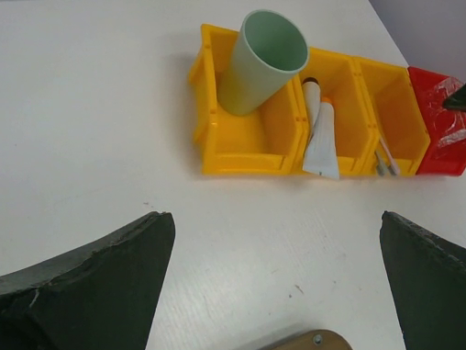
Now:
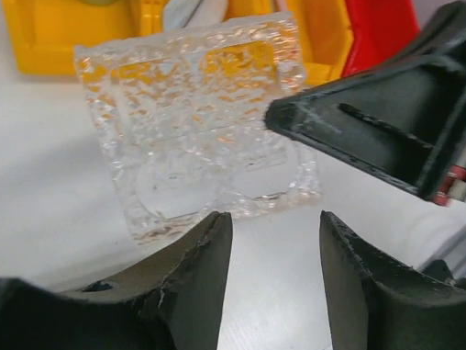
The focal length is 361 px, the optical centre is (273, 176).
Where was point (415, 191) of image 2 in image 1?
moved
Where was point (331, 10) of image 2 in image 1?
[409, 117]
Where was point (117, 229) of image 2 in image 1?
[269, 302]
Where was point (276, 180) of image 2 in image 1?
out of view
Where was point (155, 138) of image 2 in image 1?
hidden
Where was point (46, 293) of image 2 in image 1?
on the gripper
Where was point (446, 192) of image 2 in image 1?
moved
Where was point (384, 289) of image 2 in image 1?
on the gripper
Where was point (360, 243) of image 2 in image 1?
on the gripper
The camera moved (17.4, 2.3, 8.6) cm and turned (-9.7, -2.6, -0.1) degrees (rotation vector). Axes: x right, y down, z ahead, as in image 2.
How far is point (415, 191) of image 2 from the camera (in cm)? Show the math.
Match in image 1: it moved, so can't triangulate
Depth by eye ≈ 17.3 cm
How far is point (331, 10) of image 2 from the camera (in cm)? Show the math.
Match in image 1: (409, 117)
Lens distortion: small
Corrected for the turn = (409, 117) rotated by (9.7, 2.6, 0.1) degrees = (435, 50)
Shift in x = 435 − 331 = 104 px
Pixels from centre = 435 − 273 = 162 px
Depth = (focal length × move right − pixels from centre × move ahead) ÷ shift = (361 × 17.4 − 162 × 8.6) ÷ 104 = (6281.4 − 1393.2) ÷ 104 = 4888.2 ÷ 104 = 47.0 cm
